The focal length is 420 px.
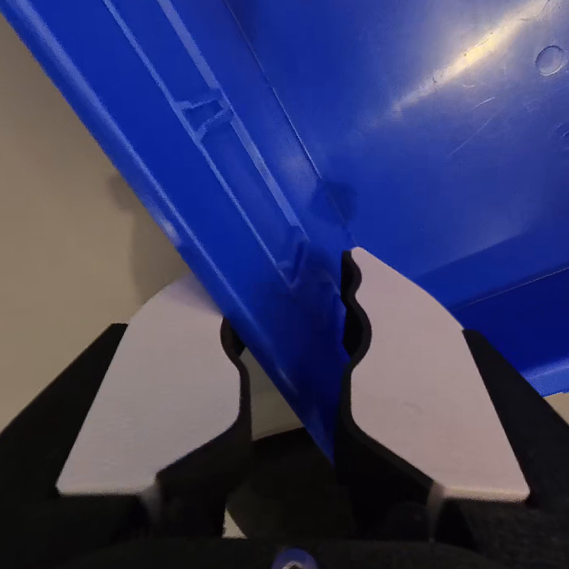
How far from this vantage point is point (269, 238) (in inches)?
4.73

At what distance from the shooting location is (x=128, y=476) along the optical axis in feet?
0.21

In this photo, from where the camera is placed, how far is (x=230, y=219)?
10.5cm

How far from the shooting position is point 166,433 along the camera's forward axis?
7.1cm

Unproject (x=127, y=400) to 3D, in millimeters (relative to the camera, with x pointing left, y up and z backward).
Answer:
(28, -21, -77)

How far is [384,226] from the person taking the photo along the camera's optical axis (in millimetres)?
181

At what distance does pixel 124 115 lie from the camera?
0.08 meters

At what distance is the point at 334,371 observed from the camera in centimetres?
13.5

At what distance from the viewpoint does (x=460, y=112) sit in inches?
6.13

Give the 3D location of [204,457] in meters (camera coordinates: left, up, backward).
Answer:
(0.013, -0.027, -0.068)

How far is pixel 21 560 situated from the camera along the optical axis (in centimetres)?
5.5
